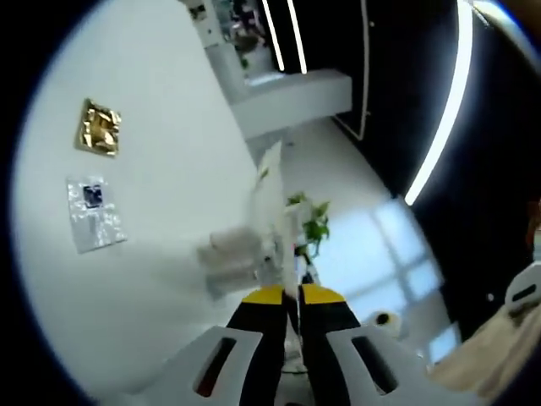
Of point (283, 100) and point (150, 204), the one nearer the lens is point (150, 204).
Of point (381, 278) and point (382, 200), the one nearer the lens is point (381, 278).
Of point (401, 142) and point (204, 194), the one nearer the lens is point (204, 194).
